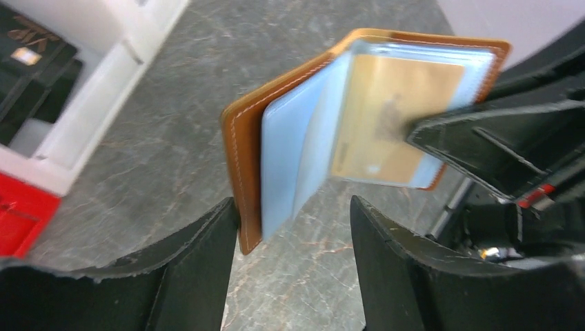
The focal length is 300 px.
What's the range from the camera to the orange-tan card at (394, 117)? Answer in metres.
around 0.160 metres

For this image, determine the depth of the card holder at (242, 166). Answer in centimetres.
around 11.0 centimetres

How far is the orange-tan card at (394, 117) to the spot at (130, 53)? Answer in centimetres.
around 18.3 centimetres

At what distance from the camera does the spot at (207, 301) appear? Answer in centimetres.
around 9.7 centimetres

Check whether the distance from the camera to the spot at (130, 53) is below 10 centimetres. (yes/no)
no

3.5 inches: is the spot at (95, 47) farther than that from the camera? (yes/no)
yes

